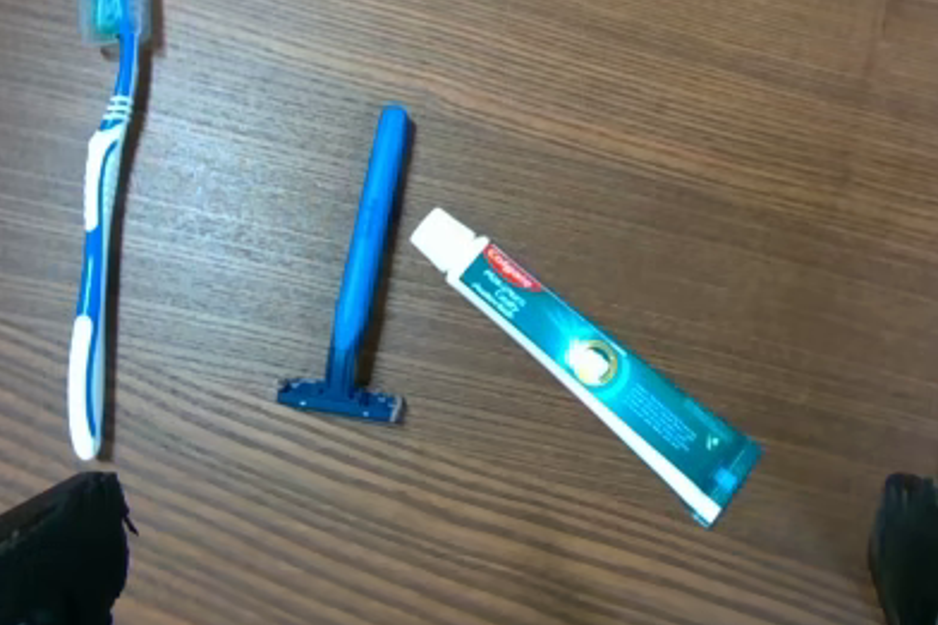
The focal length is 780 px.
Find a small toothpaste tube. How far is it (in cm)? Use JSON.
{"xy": [697, 451], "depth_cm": 26.9}
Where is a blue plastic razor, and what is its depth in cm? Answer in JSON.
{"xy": [336, 393], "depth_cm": 26.7}
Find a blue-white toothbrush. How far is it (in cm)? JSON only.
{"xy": [111, 5], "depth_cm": 29.1}
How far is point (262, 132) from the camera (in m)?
0.293
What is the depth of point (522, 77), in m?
0.300
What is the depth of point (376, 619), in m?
0.265
